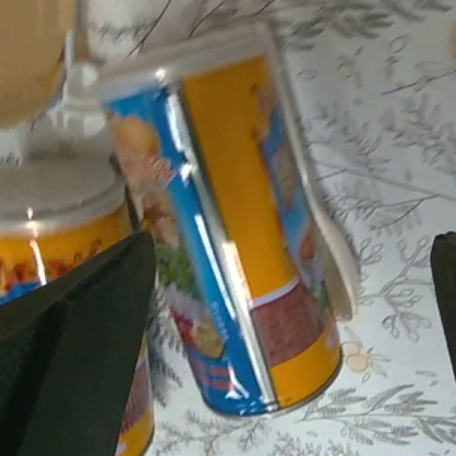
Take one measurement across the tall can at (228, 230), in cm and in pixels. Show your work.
True span ≈ 13.7 cm
Opposite edges: (177, 59), (282, 409)
Apparent span = sqrt((282 - 177)^2 + (409 - 59)^2) = 365 px
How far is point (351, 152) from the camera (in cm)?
25.4
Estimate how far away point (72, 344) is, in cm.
9.3
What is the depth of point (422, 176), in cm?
24.9
